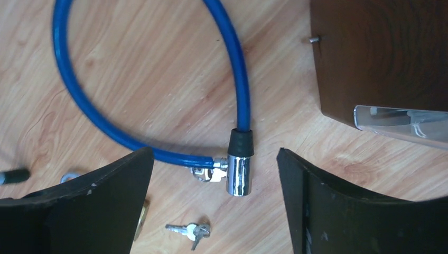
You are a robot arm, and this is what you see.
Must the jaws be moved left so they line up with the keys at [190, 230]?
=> Yes.
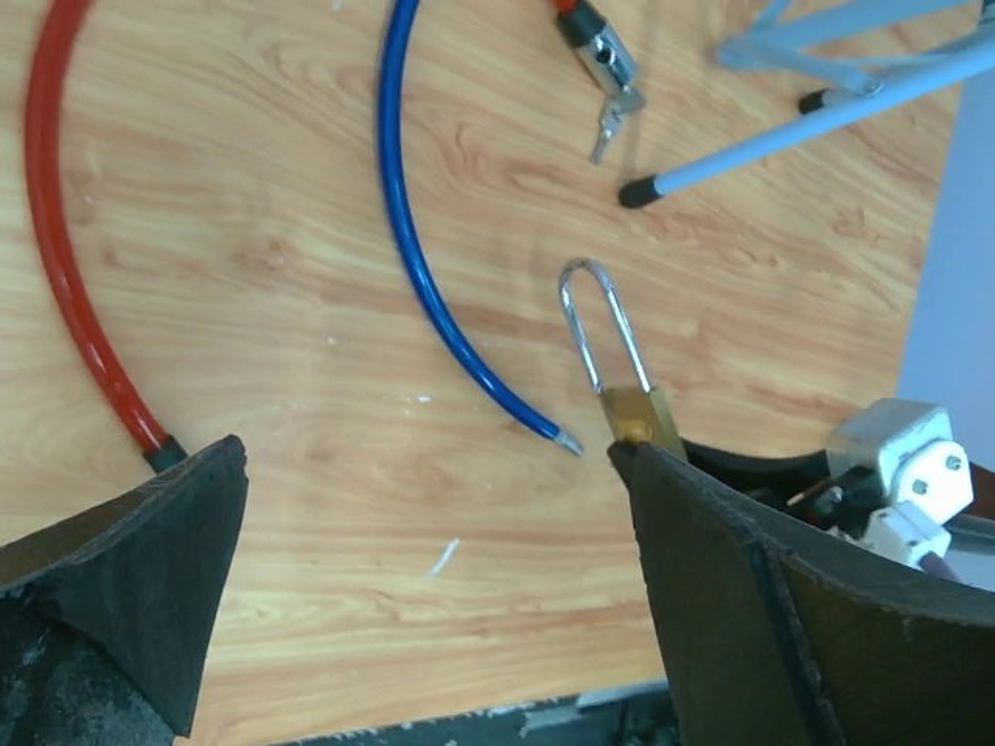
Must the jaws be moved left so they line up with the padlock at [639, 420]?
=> No.
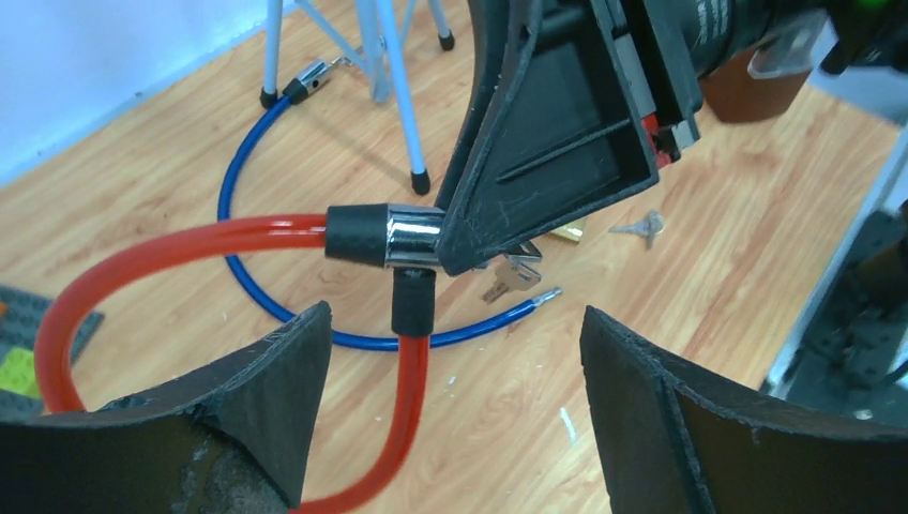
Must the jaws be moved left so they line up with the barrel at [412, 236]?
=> Yes.
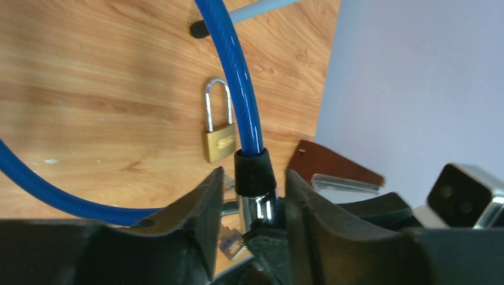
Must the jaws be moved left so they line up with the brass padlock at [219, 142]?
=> Yes.
